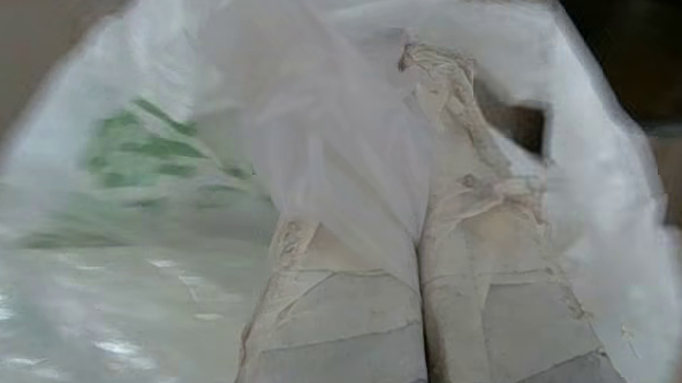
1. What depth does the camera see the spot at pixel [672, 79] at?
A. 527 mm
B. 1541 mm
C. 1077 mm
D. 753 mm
D
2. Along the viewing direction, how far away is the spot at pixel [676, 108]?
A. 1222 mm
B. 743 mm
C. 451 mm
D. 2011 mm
B
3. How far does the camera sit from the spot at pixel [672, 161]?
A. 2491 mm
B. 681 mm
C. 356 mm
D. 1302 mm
B
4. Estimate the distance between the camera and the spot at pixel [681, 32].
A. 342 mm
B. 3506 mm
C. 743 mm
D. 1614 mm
C
